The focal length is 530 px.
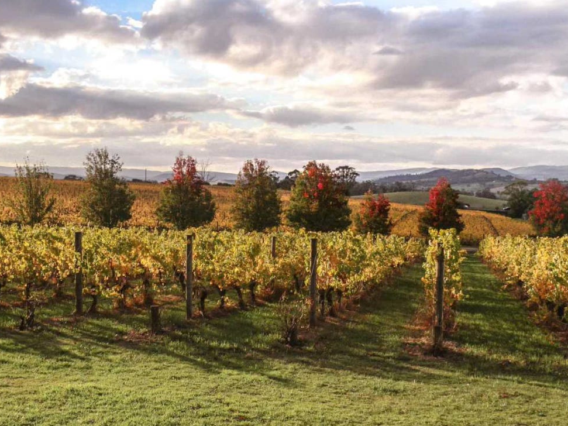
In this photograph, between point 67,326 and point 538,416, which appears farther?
point 67,326

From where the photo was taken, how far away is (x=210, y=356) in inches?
376

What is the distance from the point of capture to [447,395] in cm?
766

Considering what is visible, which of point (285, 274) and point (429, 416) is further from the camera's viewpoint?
point (285, 274)

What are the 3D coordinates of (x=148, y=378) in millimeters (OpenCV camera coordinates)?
(-2040, 2494, 8018)

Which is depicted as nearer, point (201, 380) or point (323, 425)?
point (323, 425)

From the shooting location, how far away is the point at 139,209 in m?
57.5

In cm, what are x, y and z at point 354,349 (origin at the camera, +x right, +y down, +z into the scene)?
(136, 264, 1034)

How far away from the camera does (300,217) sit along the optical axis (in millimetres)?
36495

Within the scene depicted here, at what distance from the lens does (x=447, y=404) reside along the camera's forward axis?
23.8ft

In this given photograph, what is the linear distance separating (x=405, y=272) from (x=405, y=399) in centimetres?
1848

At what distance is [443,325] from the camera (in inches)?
425

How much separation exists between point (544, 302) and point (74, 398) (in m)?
11.7

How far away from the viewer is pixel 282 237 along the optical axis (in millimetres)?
18391

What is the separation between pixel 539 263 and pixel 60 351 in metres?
11.8

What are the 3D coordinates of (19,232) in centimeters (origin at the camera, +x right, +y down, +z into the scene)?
(-783, 58, 1578)

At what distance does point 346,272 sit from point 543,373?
18.6 ft

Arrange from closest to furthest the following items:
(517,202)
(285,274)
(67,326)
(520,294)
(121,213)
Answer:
(67,326)
(285,274)
(520,294)
(121,213)
(517,202)

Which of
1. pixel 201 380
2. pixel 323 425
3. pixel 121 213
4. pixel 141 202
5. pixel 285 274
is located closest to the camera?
pixel 323 425

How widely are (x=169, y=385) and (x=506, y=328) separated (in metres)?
8.63

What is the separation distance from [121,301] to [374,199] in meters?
32.5

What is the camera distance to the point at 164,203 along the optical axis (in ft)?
117

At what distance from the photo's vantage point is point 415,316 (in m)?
13.8
